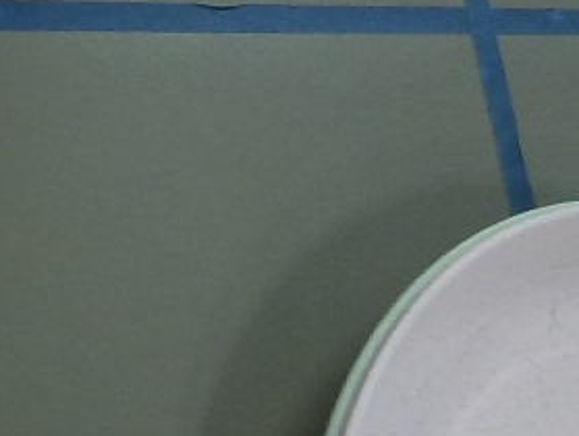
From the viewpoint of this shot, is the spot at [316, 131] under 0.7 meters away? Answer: Yep.
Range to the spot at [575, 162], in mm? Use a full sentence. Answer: The distance between the lens and the spot at [575, 162] is 363 millimeters.
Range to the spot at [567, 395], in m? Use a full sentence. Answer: The distance between the lens and the spot at [567, 395] is 0.315 meters.
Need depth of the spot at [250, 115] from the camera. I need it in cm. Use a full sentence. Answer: From the viewpoint of this photo, the spot at [250, 115] is 32.0 centimeters away.
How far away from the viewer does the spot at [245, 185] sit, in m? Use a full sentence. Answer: Along the camera's viewing axis, the spot at [245, 185] is 0.311 meters out.
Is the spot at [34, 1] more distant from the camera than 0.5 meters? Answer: Nope.
